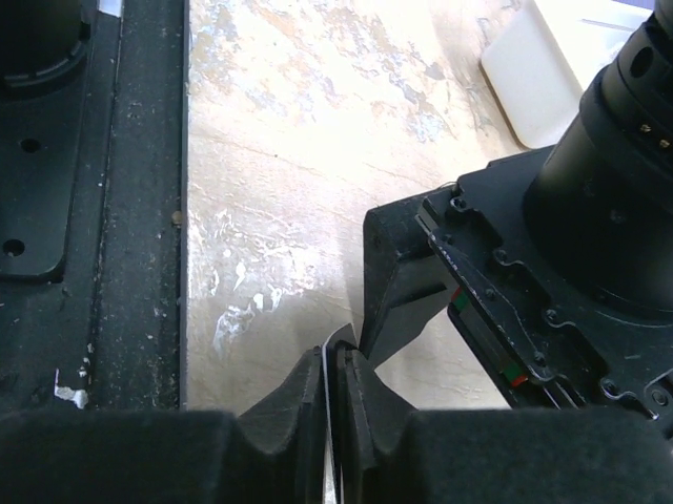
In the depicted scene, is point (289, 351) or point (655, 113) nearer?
point (655, 113)

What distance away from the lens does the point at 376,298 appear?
0.173m

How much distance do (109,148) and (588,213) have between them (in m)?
0.179

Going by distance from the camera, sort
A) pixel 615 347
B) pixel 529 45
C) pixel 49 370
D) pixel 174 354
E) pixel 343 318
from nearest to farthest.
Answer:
pixel 615 347 → pixel 49 370 → pixel 174 354 → pixel 343 318 → pixel 529 45

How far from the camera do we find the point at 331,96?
26.5 centimetres

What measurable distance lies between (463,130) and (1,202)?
0.261 metres

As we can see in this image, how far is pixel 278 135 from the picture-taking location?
0.237m

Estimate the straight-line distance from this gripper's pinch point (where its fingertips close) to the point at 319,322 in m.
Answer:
0.060

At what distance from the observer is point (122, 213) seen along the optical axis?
0.664 feet

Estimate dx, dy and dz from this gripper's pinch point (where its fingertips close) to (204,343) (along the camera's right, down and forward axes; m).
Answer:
(-0.052, 0.008, 0.034)

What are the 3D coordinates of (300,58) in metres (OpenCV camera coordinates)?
(-0.021, -0.112, 0.265)

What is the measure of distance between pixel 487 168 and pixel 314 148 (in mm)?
119

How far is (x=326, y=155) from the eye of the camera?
0.246 m

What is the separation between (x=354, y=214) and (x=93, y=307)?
13.0cm

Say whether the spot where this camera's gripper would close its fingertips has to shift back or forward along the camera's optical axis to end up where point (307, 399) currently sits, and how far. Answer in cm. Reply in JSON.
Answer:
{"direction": "back", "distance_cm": 5.5}

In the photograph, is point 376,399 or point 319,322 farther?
point 319,322

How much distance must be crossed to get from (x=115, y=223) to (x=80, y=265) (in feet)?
0.119

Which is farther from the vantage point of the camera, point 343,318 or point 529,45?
point 529,45

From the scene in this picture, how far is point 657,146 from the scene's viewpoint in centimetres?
9.4

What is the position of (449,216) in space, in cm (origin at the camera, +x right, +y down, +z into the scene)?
(3.4, -1.0, 13.6)

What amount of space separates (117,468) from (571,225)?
0.377 feet

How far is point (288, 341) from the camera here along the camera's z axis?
0.649 ft

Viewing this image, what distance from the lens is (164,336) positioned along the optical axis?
19.2 cm

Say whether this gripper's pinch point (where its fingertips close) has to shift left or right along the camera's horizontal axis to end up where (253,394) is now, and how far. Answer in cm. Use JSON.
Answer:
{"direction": "left", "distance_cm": 3.2}

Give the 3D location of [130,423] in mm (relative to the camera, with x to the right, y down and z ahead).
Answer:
(-15, 13, 34)

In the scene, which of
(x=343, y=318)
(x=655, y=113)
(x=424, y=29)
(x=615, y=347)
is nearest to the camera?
(x=655, y=113)

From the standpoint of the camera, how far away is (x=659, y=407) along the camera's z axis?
0.112m
